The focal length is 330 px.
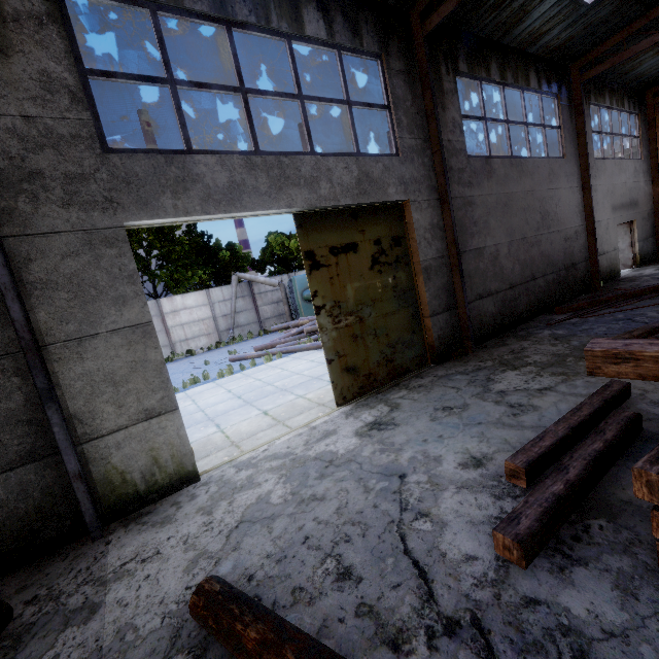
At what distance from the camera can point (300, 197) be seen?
19.4ft

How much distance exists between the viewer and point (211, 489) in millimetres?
4734

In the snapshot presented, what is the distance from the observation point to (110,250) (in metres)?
4.41

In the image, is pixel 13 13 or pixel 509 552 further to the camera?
pixel 13 13

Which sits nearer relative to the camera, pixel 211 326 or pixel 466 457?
pixel 466 457

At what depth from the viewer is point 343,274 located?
6.69 m

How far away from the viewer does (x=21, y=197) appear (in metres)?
3.93

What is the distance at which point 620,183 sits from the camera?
13953 mm

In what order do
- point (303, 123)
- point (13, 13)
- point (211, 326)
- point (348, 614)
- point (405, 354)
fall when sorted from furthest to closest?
point (211, 326) → point (405, 354) → point (303, 123) → point (13, 13) → point (348, 614)

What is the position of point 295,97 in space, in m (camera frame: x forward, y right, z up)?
(5.91, -0.62, 4.16)

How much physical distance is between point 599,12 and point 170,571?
51.0 ft

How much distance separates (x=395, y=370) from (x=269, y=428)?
3046 mm

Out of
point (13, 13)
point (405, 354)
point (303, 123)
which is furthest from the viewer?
point (405, 354)

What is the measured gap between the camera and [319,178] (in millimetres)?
6121

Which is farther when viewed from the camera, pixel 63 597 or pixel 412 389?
pixel 412 389

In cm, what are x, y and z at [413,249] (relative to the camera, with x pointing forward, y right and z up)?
(763, 194, 185)

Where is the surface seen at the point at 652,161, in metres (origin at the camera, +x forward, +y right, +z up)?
(15.92, 15.60, 8.14)

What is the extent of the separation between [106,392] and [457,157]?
8915 millimetres

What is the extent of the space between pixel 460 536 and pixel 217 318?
67.5ft

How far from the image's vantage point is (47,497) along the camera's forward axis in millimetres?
4086

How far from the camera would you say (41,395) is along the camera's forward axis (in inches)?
152

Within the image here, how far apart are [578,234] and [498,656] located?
13.7 meters

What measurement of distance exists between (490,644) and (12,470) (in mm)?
5145
